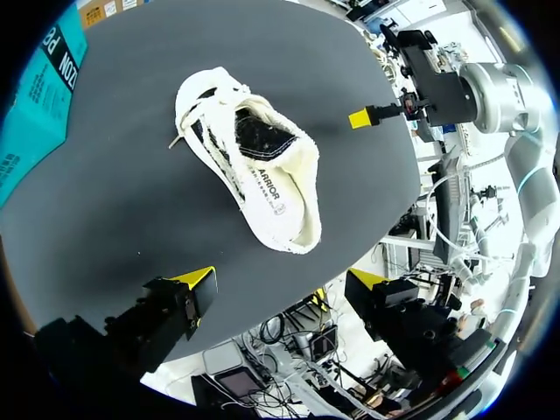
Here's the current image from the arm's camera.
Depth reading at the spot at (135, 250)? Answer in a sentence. In this image, the depth of the spot at (135, 250) is roughly 168 mm.
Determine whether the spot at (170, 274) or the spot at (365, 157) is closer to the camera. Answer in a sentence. In the comparison between the spot at (170, 274) and the spot at (365, 157), the closer to the camera is the spot at (170, 274).
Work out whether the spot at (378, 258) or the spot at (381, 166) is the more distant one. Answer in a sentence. Depth comparison of the spot at (378, 258) and the spot at (381, 166): the farther is the spot at (378, 258).
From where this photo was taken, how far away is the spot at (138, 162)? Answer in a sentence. The spot at (138, 162) is at a depth of 171 mm.
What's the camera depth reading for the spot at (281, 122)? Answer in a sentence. In camera coordinates, the spot at (281, 122) has a depth of 156 mm.
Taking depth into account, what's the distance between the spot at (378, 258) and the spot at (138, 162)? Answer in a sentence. The actual distance between the spot at (378, 258) and the spot at (138, 162) is close to 1893 mm.
